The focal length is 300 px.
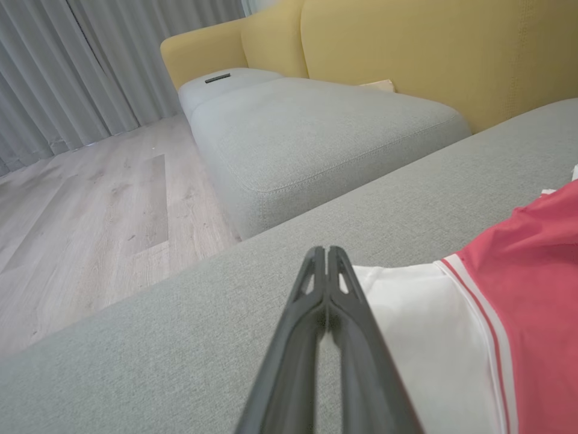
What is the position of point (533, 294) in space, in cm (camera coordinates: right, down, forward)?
(15.5, 4.9, 16.5)

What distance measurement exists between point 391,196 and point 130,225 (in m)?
1.307

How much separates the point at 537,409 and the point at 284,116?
76.7cm

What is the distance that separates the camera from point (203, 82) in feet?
6.229

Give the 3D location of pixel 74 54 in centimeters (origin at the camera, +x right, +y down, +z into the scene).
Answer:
(-196.1, -149.3, 290.5)

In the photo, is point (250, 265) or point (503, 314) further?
point (250, 265)

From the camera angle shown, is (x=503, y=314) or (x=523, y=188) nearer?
(x=503, y=314)

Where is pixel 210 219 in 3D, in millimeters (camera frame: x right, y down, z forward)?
(-311, 9, 1226)

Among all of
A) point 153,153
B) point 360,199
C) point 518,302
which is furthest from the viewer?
point 153,153

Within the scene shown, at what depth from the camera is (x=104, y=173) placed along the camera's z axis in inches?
84.87

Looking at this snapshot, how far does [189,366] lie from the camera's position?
0.227 metres

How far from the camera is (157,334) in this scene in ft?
0.884

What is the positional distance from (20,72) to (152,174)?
6.914ft

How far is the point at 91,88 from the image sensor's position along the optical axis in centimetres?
306.2

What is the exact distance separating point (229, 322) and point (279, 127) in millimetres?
565

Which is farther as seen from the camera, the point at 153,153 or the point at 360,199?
the point at 153,153

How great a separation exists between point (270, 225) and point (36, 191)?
7.938 feet

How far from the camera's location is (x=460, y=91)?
2.230 ft

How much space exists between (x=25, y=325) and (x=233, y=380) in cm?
111.4

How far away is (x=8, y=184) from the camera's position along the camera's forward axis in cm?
267.8

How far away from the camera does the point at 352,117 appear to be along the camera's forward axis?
2.204 ft

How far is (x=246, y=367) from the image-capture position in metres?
0.210

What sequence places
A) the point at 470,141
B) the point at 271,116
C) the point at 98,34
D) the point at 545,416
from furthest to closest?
the point at 98,34 > the point at 271,116 > the point at 470,141 > the point at 545,416
